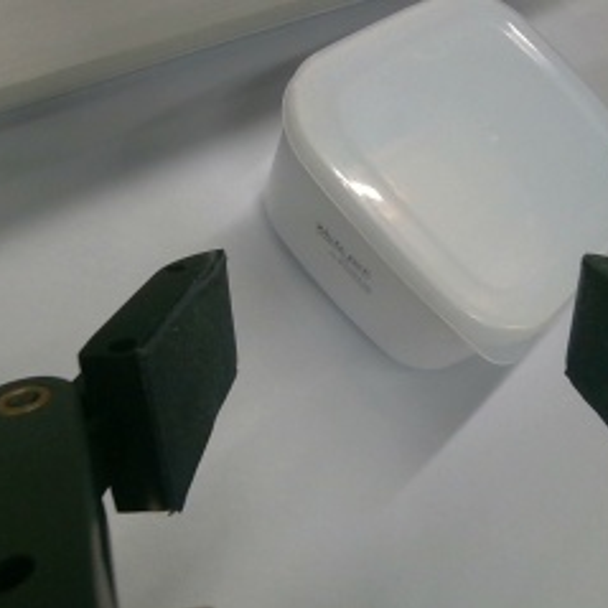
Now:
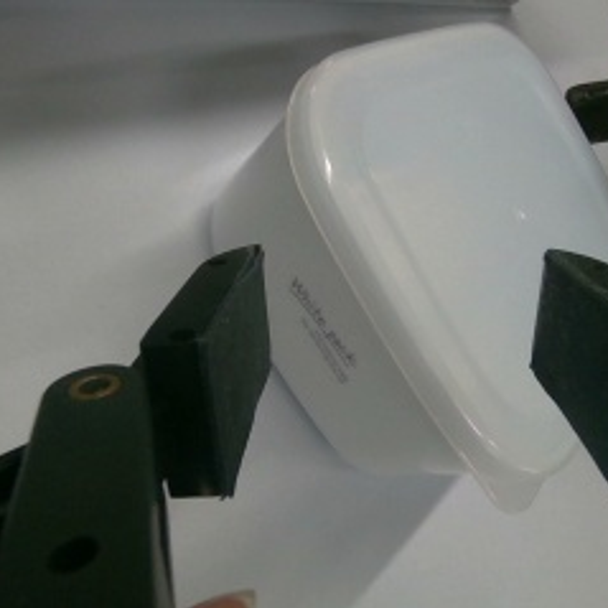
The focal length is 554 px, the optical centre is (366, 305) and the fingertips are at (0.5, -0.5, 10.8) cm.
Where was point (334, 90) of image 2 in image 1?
[314, 87]
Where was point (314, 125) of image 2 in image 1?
[300, 116]
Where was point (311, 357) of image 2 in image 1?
[344, 279]
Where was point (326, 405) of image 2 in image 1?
[365, 315]
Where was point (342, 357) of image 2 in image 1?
[361, 273]
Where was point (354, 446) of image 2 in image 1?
[399, 347]
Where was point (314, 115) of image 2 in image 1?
[300, 113]
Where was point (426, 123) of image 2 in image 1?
[396, 90]
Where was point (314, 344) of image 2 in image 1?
[342, 269]
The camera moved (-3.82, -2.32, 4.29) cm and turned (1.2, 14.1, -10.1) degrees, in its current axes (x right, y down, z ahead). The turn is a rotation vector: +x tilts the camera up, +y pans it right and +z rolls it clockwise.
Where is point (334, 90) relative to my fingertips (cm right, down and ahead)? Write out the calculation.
In image 1: (314, 87)
Lens distortion: small
With the camera's turn undone = (314, 87) rotated by (-1.2, -14.1, 10.1) degrees = (213, 72)
Shift in x = 213 - 334 = -121 px
Pixels from centre = 213 - 366 = -153 px
Depth = (focal length × move right - pixels from centre × move ahead) / shift = (554 × (-3.82) - (-153) × 4.29) / (-121) = (-2116.28 - (-656.37)) / (-121) = -1459.91 / (-121) = 12.1 cm
Right of the camera = (x - centre x) × depth / focal length = (334 - 366) × 12.1 / 554 = -0.7 cm
Down from the camera = (y - centre y) × depth / focal length = (90 - 305) × 12.1 / 554 = -4.7 cm
Offset = (right, down, depth) - fingertips = (-0.7, -4.7, 12.1) - (0.5, -0.5, 10.8) = (-1.2, -4.2, 1.3) cm
Between the fingers? no
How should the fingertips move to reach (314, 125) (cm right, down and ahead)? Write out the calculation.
In image 1: (300, 116)
Lens distortion: small
With the camera's turn undone = (300, 116) rotated by (-1.2, -14.1, 10.1) degrees = (192, 98)
Shift in x = 192 - 314 = -122 px
Pixels from centre = 192 - 366 = -174 px
Depth = (focal length × move right - pixels from centre × move ahead) / shift = (554 × (-3.82) - (-174) × 4.29) / (-122) = (-2116.28 - (-746.46)) / (-122) = -1369.82 / (-122) = 11.2 cm
Right of the camera = (x - centre x) × depth / focal length = (314 - 366) × 11.2 / 554 = -1.1 cm
Down from the camera = (y - centre y) × depth / focal length = (125 - 305) × 11.2 / 554 = -3.6 cm
Offset = (right, down, depth) - fingertips = (-1.1, -3.6, 11.2) - (0.5, -0.5, 10.8) = (-1.6, -3.1, 0.4) cm
Between the fingers? no
